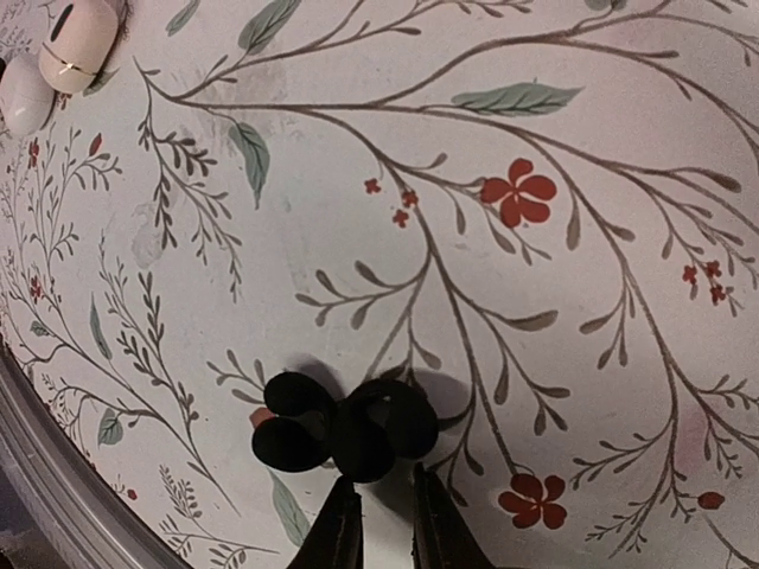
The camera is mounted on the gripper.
move needed by the fingertips to reach the cream charging case at (77, 44), gripper frame
I need it in centimetres.
left by 12.6 / up by 12.7 / forward by 8.2
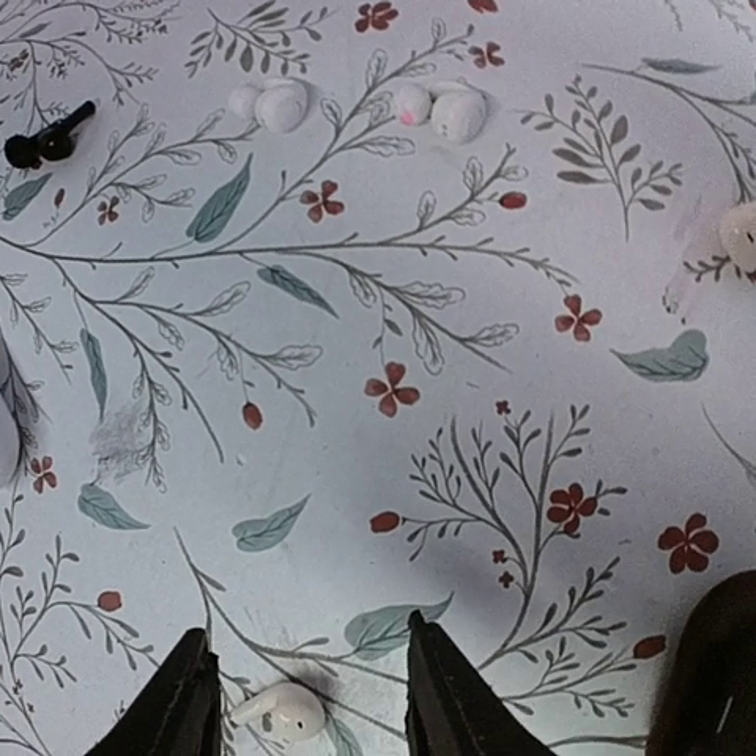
move needed by the fingertips to reach the white stemmed earbud at (293, 709), gripper frame
I need it in centimetres.
left by 0.4 / down by 6.1 / forward by 2.1
